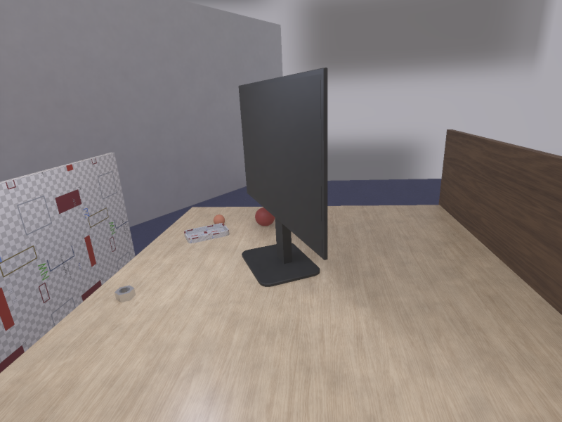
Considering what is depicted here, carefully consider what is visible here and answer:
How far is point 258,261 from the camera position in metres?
0.948

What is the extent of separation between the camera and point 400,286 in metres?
0.809

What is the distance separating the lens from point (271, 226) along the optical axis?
1.234m

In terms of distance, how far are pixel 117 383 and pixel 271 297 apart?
0.351 meters

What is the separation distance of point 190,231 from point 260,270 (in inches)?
15.93

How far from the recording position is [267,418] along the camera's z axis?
0.491m

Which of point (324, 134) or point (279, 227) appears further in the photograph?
point (279, 227)

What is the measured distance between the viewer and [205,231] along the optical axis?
120.2 centimetres

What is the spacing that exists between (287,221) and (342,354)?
12.96 inches

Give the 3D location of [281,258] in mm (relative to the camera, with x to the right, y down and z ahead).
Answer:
(1, 133, 940)

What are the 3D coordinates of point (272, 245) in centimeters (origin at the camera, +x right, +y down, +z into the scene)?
(-2.8, 10.7, 104.9)

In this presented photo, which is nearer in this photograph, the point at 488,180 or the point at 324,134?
the point at 324,134

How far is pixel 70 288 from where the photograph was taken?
1.209 meters

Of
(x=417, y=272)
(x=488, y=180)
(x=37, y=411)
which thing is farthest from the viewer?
(x=488, y=180)

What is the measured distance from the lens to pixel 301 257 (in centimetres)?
95.7

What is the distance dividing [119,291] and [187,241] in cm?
33.0

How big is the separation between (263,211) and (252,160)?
0.783ft

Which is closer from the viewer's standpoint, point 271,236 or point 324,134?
point 324,134

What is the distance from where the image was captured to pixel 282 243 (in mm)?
907

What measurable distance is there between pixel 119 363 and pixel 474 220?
1.049 meters

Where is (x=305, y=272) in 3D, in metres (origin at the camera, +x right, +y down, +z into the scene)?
(0.063, 0.161, 0.875)

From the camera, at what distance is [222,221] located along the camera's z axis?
4.076ft

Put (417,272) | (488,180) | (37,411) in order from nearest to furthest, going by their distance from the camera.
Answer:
(37,411), (417,272), (488,180)
